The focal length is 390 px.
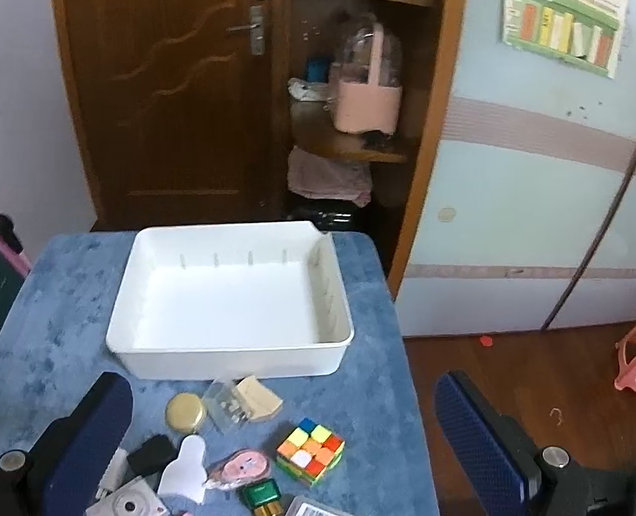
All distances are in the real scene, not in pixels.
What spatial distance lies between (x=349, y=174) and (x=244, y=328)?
0.847m

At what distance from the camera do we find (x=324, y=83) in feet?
3.997

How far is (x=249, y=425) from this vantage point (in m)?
0.455

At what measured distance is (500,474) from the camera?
0.245 feet

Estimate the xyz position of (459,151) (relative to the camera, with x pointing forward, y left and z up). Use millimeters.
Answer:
(906, -352, 262)

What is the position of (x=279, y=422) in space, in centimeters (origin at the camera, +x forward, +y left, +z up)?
(46.2, 4.6, -20.5)

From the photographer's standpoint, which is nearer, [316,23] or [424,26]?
[424,26]

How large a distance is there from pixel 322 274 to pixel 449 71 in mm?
524

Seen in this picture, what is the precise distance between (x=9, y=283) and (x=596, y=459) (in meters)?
1.853

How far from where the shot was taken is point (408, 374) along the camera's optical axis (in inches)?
20.94

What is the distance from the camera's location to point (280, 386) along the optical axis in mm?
502

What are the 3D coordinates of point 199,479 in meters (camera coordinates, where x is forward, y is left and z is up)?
(0.379, 0.129, -0.249)

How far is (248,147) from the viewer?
151.5 centimetres

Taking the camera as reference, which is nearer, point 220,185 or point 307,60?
point 307,60

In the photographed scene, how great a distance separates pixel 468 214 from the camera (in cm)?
104.0

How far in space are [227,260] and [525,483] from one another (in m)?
0.621

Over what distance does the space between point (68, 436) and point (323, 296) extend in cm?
54.9

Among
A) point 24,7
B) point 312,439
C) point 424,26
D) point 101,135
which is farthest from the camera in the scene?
point 101,135

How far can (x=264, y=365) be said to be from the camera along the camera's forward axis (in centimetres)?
47.7

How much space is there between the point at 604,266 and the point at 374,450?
51.80 inches

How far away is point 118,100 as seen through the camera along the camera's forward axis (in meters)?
1.326

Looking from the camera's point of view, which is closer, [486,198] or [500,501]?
[500,501]

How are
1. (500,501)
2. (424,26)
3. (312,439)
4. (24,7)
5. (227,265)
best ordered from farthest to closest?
(24,7), (424,26), (227,265), (312,439), (500,501)
